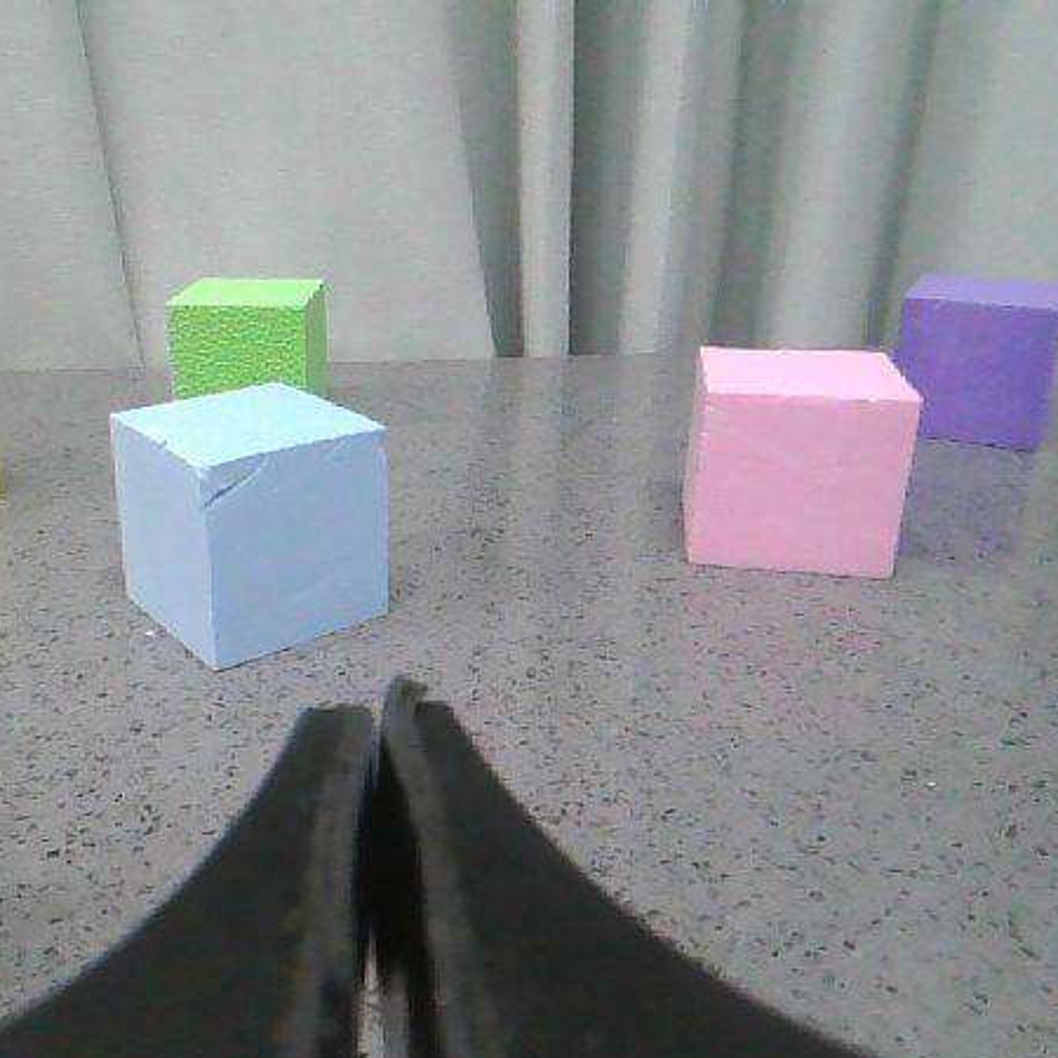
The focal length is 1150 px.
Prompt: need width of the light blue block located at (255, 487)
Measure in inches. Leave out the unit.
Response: 3.2

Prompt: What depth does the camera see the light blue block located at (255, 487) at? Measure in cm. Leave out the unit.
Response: 30.9

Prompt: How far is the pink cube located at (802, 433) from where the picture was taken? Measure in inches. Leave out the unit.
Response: 14.1

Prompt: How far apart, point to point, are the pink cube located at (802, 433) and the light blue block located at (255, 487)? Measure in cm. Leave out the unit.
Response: 17.2

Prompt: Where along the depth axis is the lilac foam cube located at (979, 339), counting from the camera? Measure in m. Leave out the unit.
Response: 0.479

